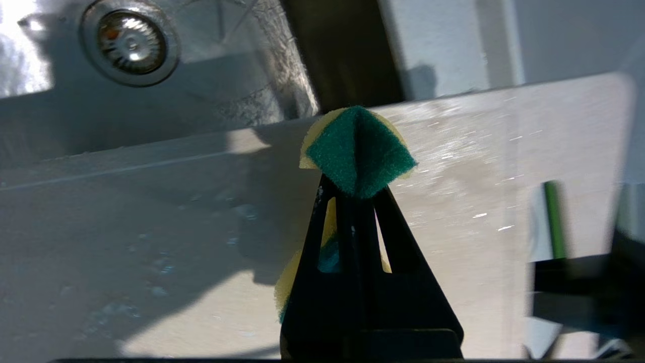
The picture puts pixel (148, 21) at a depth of 47 cm.
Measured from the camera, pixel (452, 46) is 50 cm away.
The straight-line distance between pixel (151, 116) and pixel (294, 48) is 27 cm.
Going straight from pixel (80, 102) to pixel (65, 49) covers 7 cm.
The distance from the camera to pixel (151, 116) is 49 cm.
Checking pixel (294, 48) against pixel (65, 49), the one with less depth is pixel (65, 49).
